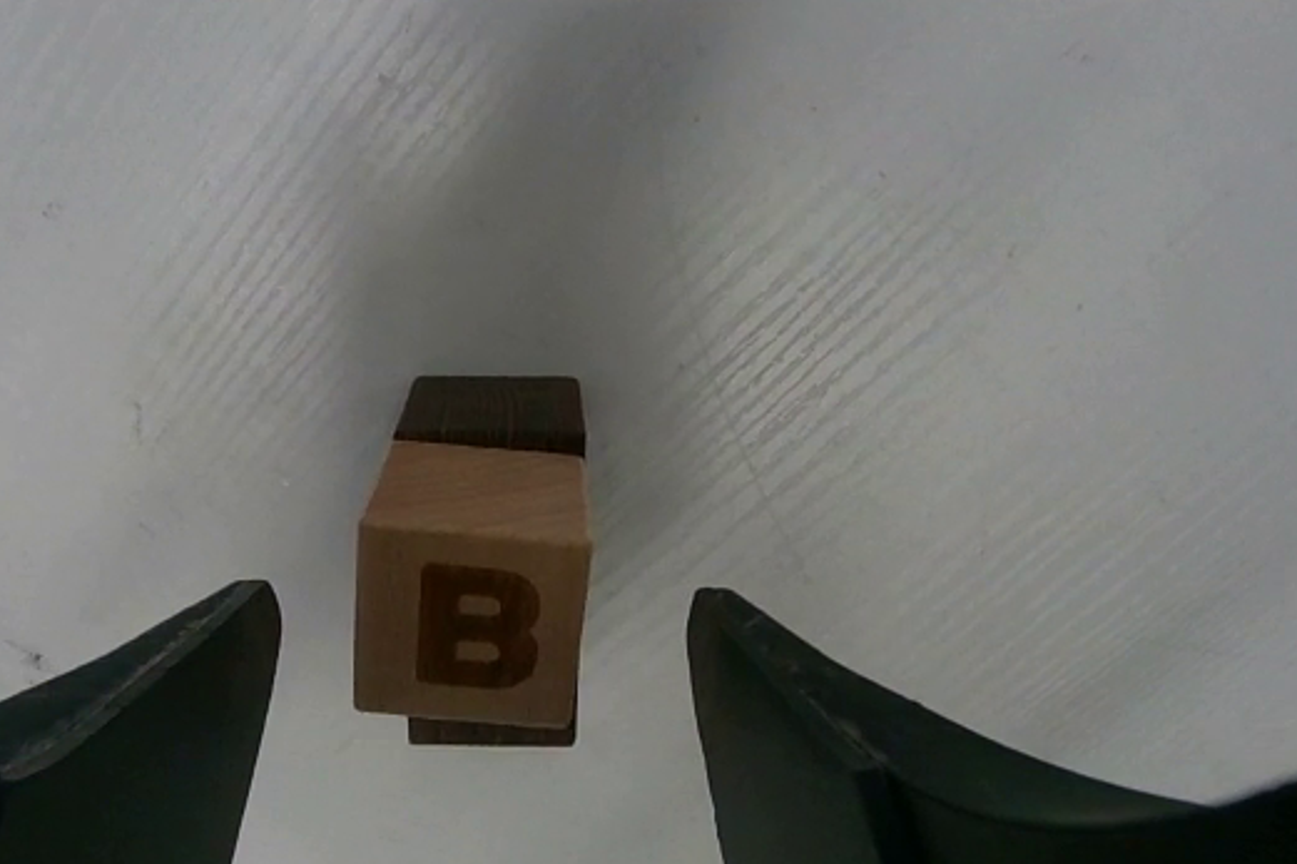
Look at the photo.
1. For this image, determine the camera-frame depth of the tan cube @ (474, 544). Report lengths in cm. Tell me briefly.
Approximately 12.2 cm.
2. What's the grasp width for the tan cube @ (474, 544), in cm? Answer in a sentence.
It's about 3.0 cm across.
